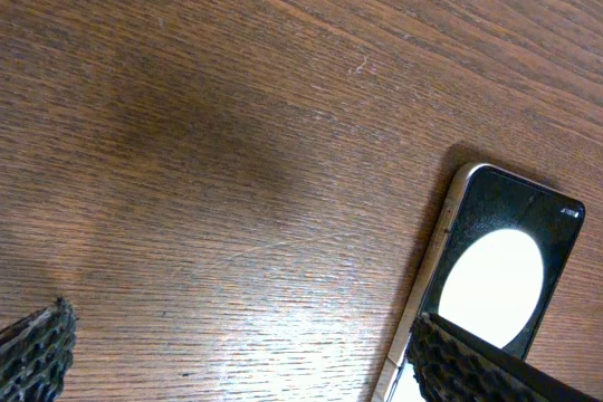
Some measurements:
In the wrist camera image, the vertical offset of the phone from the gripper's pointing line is 0.1 cm up.
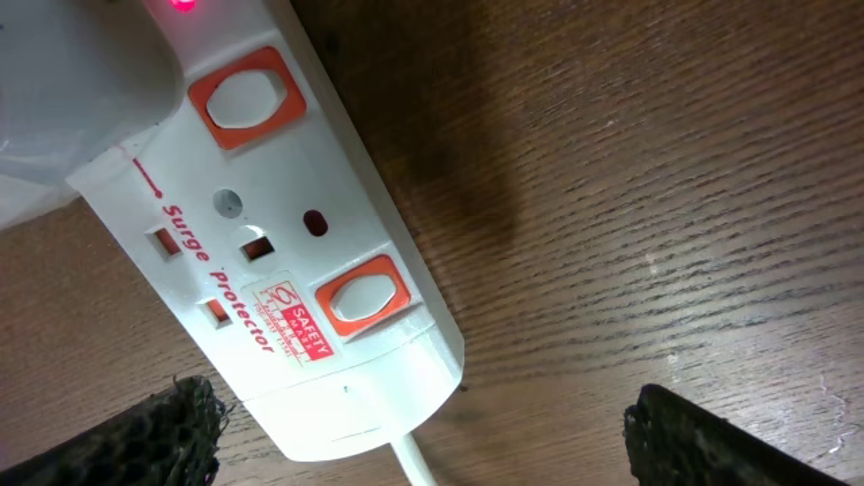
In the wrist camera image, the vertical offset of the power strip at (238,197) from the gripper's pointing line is 3.7 cm up.
